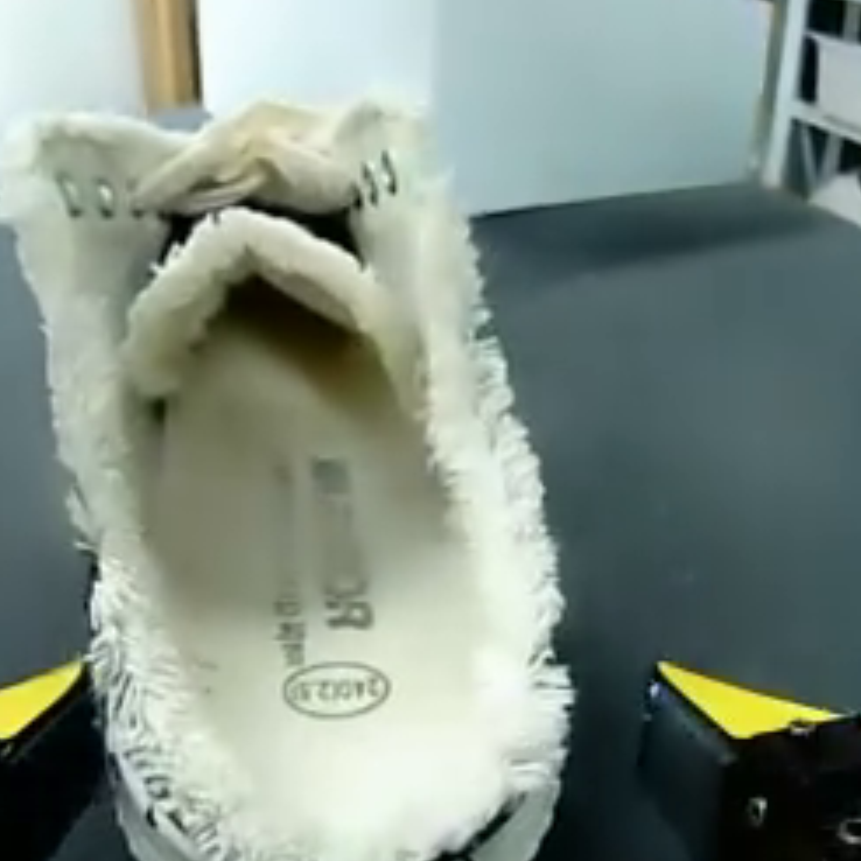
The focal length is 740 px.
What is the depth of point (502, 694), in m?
0.088
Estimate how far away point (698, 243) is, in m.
0.365
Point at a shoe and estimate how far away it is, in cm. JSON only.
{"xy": [306, 537], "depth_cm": 12.9}
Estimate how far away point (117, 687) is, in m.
0.098
